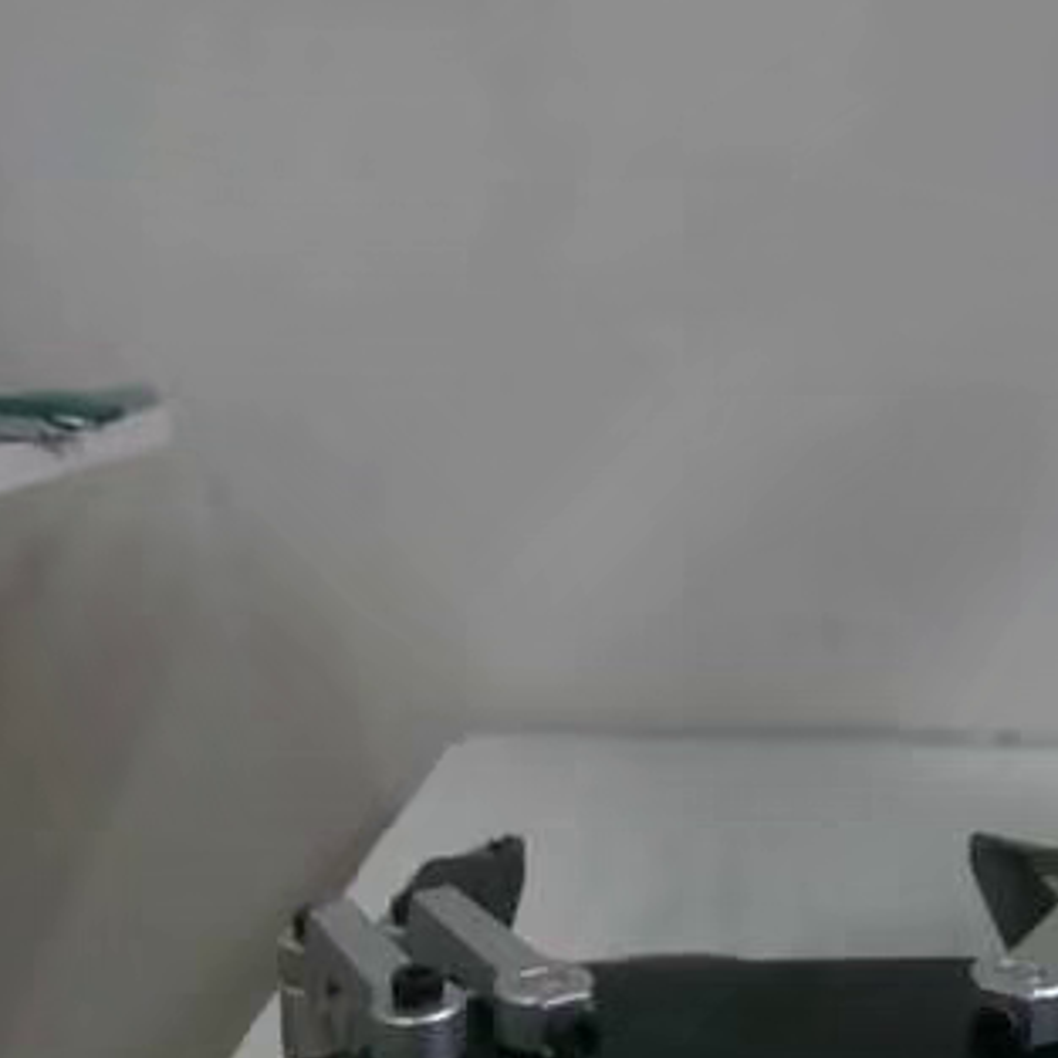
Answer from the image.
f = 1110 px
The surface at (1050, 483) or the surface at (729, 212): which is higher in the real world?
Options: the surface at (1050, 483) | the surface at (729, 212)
the surface at (729, 212)
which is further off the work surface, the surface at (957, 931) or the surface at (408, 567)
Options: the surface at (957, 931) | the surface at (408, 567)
the surface at (408, 567)
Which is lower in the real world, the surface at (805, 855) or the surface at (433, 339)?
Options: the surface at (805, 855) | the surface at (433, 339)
the surface at (805, 855)
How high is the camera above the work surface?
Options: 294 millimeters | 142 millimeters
294 millimeters
